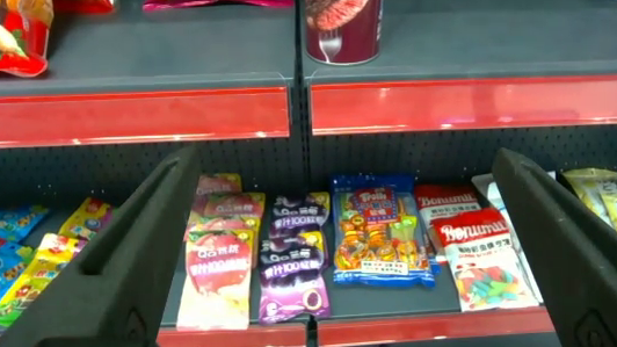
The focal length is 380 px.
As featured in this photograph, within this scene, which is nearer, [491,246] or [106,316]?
[106,316]

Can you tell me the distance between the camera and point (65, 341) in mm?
63

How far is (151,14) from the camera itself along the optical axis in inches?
16.73

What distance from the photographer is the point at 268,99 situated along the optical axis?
29.3 cm

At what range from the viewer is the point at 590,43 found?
31.9 cm

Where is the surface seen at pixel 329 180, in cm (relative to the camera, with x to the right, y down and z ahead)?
(4.4, 1.5, 74.3)

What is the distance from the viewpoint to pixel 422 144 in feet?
2.365

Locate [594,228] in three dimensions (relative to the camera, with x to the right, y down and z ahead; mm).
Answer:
(69, 13, 88)

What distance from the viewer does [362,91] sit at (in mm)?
286

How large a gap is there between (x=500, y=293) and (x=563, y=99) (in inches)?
15.57

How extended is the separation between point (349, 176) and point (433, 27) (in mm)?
407

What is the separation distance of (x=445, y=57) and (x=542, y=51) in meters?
0.083

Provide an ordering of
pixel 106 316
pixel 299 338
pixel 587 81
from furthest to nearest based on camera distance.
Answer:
1. pixel 299 338
2. pixel 587 81
3. pixel 106 316

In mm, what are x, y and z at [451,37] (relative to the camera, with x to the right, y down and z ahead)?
(130, -123, 337)

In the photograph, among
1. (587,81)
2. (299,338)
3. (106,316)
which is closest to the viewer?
(106,316)

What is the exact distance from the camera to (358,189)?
71.7 cm

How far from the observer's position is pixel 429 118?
0.292 meters

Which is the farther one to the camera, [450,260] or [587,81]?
[450,260]

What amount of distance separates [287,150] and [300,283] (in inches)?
9.82

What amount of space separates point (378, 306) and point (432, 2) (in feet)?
1.423

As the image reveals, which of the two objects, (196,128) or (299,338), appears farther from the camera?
(299,338)

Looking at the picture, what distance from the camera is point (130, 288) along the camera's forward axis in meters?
0.078

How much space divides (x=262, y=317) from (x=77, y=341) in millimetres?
544
